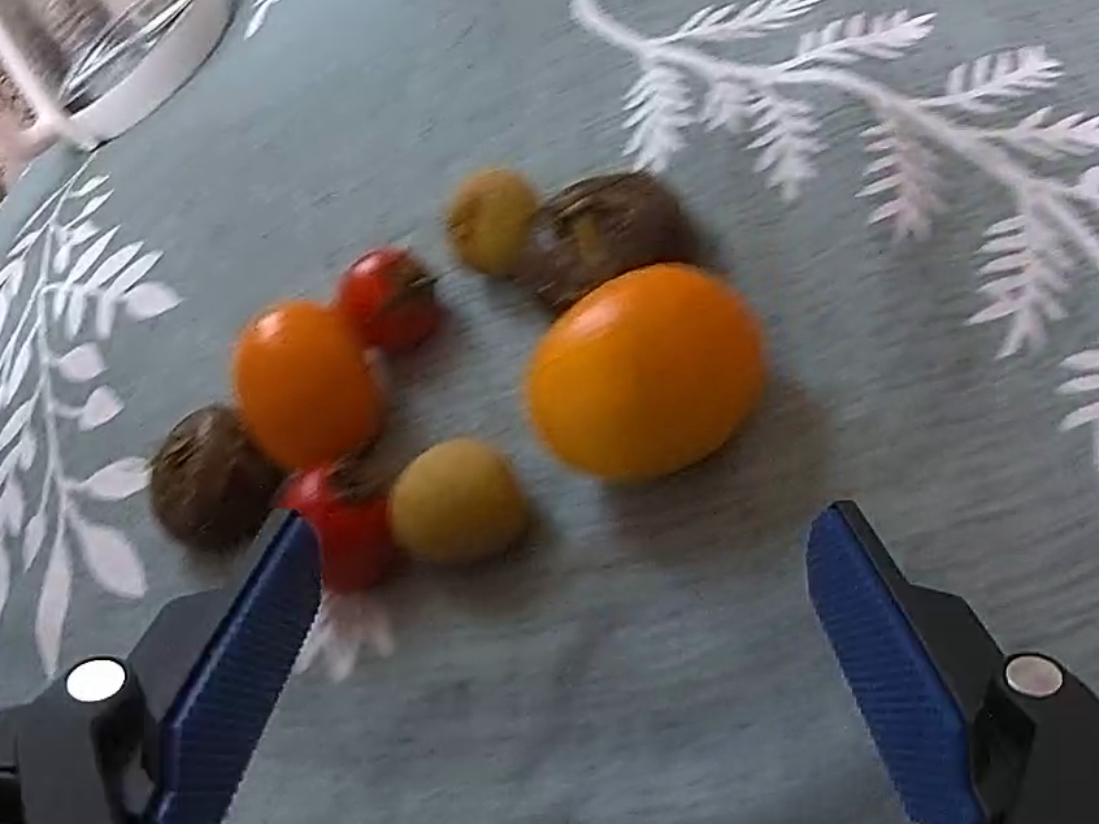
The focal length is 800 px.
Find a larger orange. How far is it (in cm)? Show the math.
Location: (639, 382)
Edges: (536, 430), (755, 320)
Apparent span = √((755 − 536)² + (430 − 320)²) = 245 px
Actual span ≈ 4.5 cm
Depth = focal length × actual span / apparent span = 800 × 4.5 / 245 = 14.7 cm
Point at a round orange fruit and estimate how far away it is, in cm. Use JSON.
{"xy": [308, 394], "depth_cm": 17.6}
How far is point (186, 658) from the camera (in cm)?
7.5
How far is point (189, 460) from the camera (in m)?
0.183
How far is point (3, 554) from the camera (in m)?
0.232
